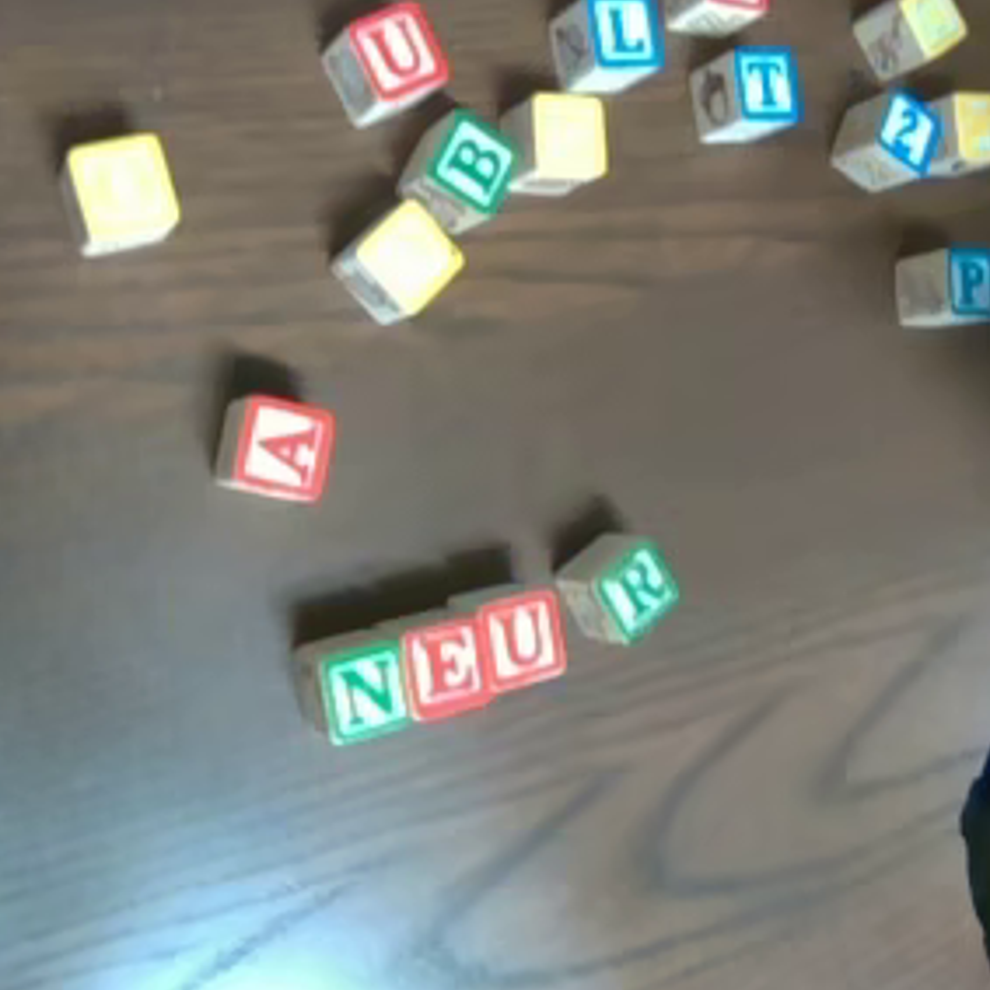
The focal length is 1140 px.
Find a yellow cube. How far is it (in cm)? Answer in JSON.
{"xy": [124, 197], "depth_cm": 36.1}
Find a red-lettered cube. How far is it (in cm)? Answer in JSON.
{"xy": [278, 435], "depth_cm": 37.5}
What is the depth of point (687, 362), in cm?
47.5
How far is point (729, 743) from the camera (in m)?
0.470
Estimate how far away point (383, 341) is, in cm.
42.5
